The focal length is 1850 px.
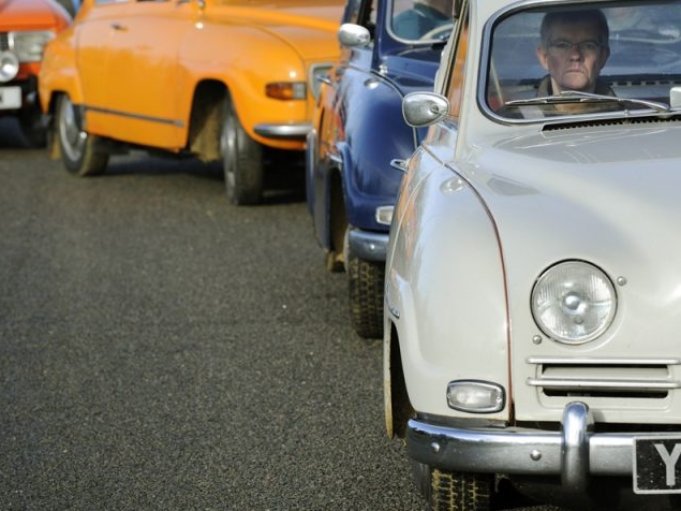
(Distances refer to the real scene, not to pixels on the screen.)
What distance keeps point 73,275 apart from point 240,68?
7.24ft

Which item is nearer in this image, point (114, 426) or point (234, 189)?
point (114, 426)

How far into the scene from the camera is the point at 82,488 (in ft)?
18.7

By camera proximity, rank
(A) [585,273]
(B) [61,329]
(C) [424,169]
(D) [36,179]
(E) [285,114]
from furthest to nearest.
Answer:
(D) [36,179] > (E) [285,114] > (B) [61,329] > (C) [424,169] > (A) [585,273]

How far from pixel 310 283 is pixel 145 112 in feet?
11.2

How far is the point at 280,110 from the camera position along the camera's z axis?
10.9m

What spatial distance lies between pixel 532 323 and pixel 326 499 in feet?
4.33

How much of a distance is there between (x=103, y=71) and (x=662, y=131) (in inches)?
316

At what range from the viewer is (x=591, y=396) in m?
4.43

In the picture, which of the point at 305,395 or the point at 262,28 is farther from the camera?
the point at 262,28

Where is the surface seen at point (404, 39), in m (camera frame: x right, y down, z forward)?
(0.31, -1.03, 8.79)

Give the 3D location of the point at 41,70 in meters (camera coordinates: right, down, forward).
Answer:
(-2.25, -1.39, 13.82)

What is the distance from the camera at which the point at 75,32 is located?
13.3 meters

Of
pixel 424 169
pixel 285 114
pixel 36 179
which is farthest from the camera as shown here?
pixel 36 179

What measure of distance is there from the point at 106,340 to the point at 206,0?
4456 millimetres

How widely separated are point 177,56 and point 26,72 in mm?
3128

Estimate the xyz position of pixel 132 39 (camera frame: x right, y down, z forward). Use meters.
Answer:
(-1.40, -1.45, 12.38)

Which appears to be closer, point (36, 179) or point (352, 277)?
point (352, 277)

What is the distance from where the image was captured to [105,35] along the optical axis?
503 inches

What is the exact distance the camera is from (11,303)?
8.77m

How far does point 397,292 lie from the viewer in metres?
4.93

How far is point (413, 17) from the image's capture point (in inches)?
351

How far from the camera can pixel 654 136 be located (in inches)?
201
